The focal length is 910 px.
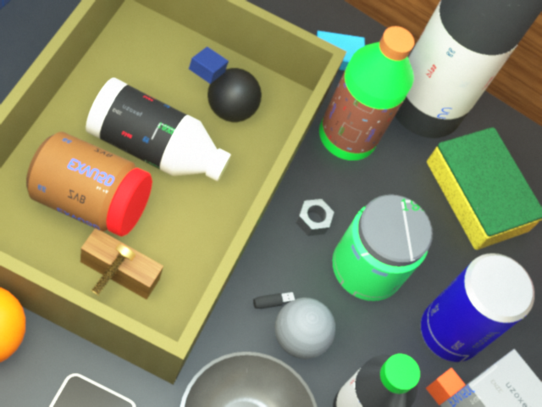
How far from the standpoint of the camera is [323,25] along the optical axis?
1065mm

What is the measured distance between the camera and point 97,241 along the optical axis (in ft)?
2.769

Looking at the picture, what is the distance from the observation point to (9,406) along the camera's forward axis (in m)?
0.793

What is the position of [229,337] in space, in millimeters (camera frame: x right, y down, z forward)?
(-40, 127, 864)

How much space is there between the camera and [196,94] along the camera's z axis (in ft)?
3.216

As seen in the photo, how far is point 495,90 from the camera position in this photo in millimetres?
1288

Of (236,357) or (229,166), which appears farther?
(229,166)

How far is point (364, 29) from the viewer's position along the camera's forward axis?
3.529 feet

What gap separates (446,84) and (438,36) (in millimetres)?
56

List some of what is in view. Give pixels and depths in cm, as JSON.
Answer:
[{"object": "plug", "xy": [273, 300], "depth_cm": 87.8}, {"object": "block", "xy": [208, 64], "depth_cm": 91.6}]

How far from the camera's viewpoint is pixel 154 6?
101.3 cm

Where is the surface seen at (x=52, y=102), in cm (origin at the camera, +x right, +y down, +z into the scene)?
(-22.6, -10.4, 93.9)

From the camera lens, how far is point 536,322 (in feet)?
3.086

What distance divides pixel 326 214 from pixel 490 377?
0.230 m

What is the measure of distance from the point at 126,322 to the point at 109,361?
0.251 ft

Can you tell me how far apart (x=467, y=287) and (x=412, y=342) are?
120 mm

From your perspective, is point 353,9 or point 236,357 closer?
point 236,357

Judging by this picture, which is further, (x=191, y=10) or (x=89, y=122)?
(x=191, y=10)
